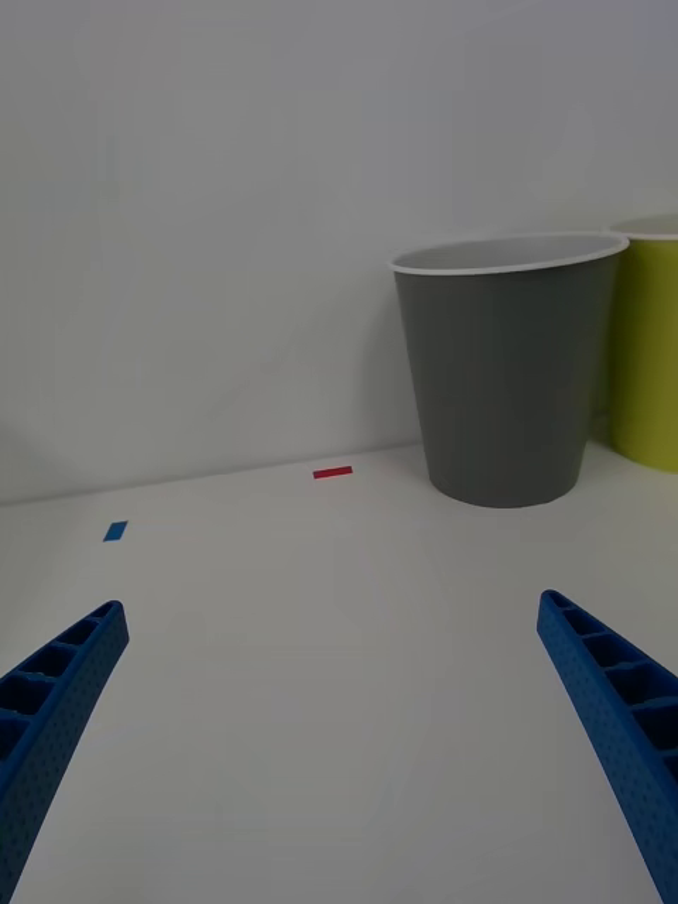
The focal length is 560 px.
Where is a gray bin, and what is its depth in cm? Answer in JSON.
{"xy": [504, 362], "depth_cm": 45.9}
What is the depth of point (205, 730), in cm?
34.7
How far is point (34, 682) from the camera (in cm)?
11.9
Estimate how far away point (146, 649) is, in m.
0.420
